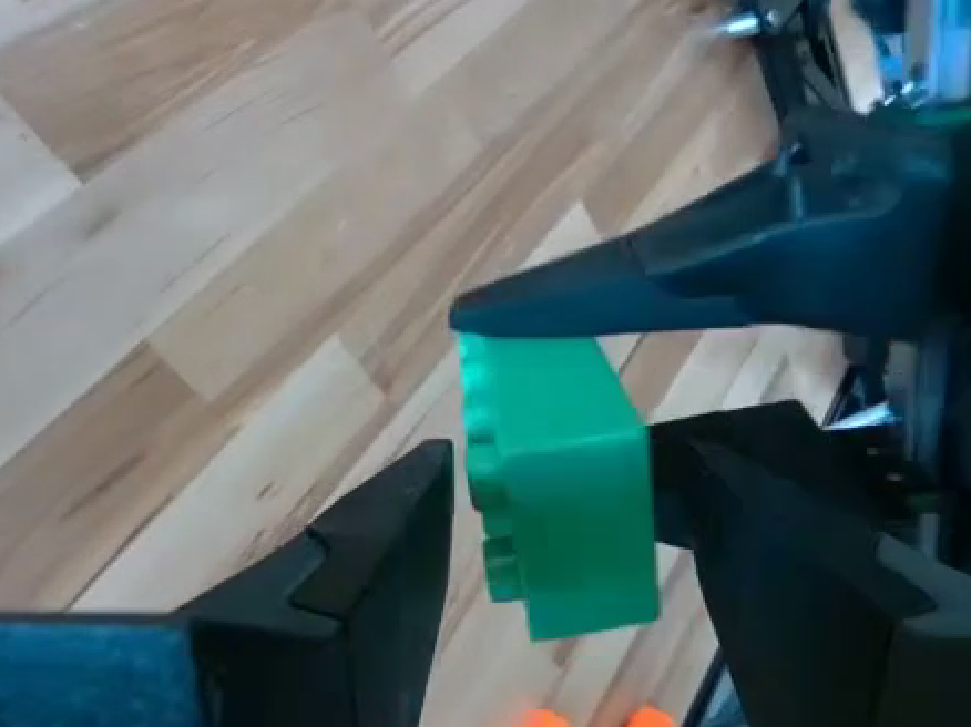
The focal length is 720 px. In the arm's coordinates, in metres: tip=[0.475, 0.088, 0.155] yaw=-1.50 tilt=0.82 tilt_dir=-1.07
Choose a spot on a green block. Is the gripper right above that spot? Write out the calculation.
Green block: at (561, 479)
Where the gripper would land: (583, 477)
Offset right in the image ≈ -0.013 m
Offset up in the image ≈ 0.003 m
Image right, in the arm's axes = (cos(yaw), sin(yaw)) = (cos(-1.50), sin(-1.50)) = (0.071, -0.997)
Image up, in the arm's axes = (-sin(yaw), cos(yaw)) = (0.997, 0.071)
Move = offset right * image right + offset up * image up = -0.013 * (0.071, -0.997) + 0.003 * (0.997, 0.071) = (0.002, 0.013) m
Goal = tip + move = (0.475, 0.088) + (0.002, 0.013) = (0.477, 0.101) m
Distance to move = sqrt(0.002^2 + 0.013^2) = 0.013 m
Lined up (within 0.02 m)? 0.013 < 0.02, so yes
